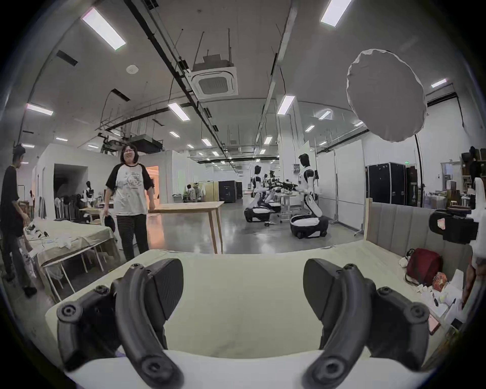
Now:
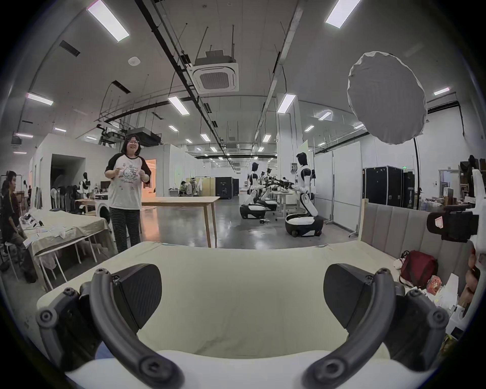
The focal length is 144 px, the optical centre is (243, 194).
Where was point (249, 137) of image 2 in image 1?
[251, 139]
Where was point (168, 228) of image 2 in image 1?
[173, 235]
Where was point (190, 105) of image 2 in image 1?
[191, 111]
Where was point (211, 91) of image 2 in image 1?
[210, 95]
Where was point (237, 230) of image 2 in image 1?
[242, 234]
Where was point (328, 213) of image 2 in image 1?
[333, 213]
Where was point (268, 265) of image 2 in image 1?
[275, 269]
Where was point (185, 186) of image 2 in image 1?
[189, 191]
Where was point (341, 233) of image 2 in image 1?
[346, 232]
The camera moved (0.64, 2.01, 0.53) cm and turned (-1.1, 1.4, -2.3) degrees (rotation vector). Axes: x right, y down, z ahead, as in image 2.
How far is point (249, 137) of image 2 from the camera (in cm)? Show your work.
Match in image 1: (251, 139)
Lens distortion: small
Corrected for the turn = (251, 139) rotated by (1.1, -1.4, 2.3) degrees = (250, 136)
Shift in x = 250 - 249 = 1 px, too small to triangulate
Depth ≈ 914.2 cm
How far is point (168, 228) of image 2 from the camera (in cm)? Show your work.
Match in image 1: (173, 235)
Lens distortion: too large to triangulate
Depth ≈ 310.4 cm
